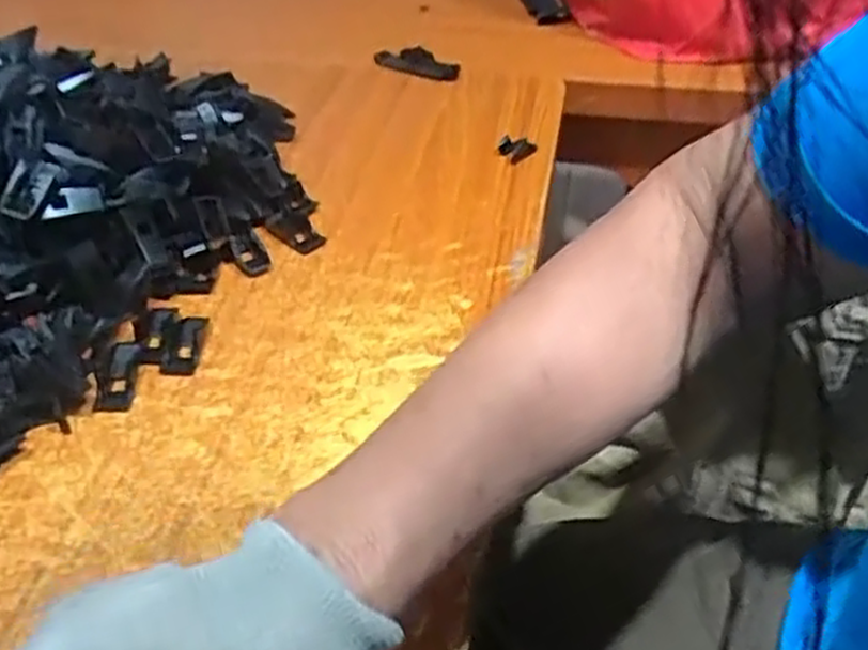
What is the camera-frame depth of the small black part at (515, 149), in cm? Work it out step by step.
Edge pixels: (496, 149), (537, 149)
Physical span across the view ≈ 2.9 cm
Apparent span = 537 − 496 = 41 px
Focal length ≈ 860 px
Distance = focal length × physical span / apparent span = 860 × 2.9 / 41 = 60.8 cm
